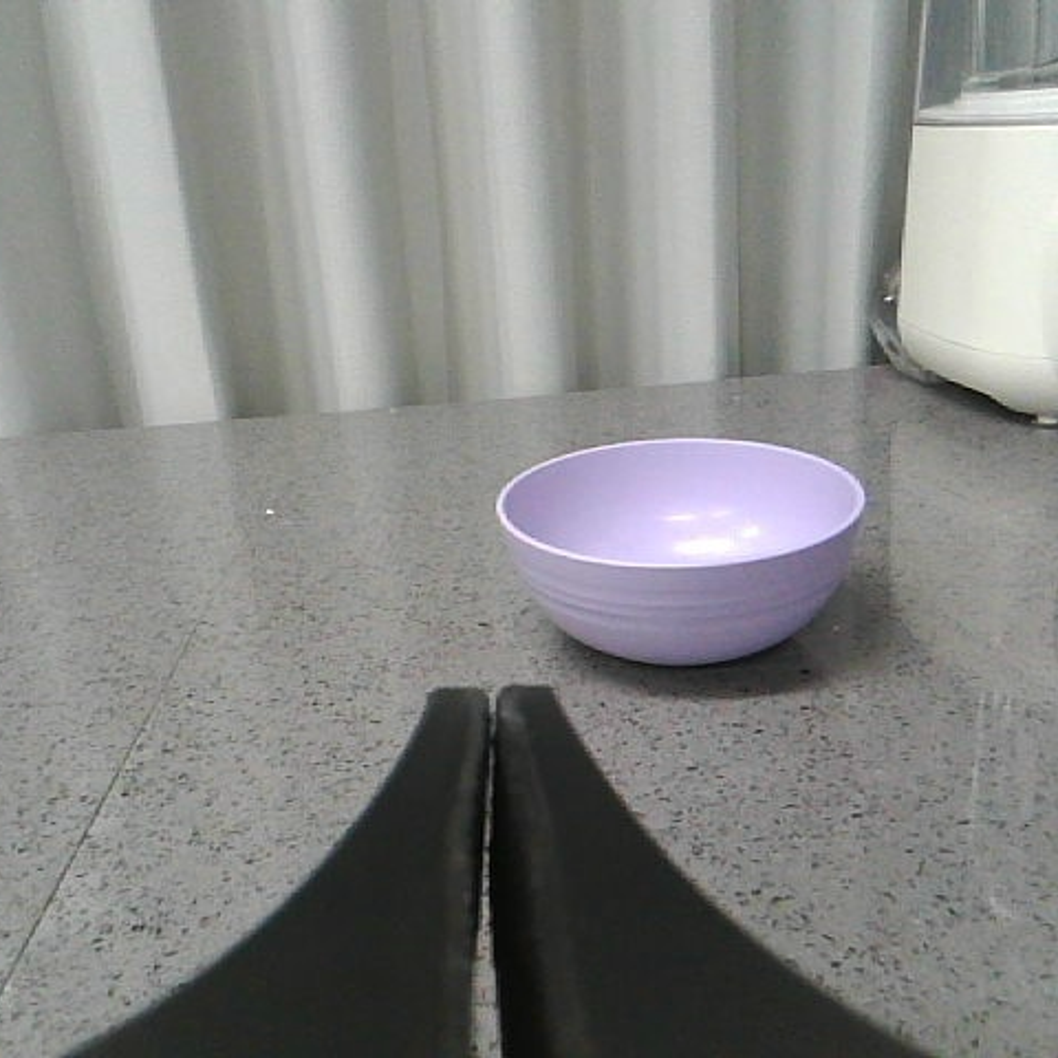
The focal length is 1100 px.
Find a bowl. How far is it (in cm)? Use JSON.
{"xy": [684, 545], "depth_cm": 46.5}
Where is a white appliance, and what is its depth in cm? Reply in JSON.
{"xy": [1054, 210], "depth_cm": 57.3}
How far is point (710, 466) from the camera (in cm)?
46.5
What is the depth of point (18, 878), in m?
0.33
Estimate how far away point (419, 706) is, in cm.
39.7
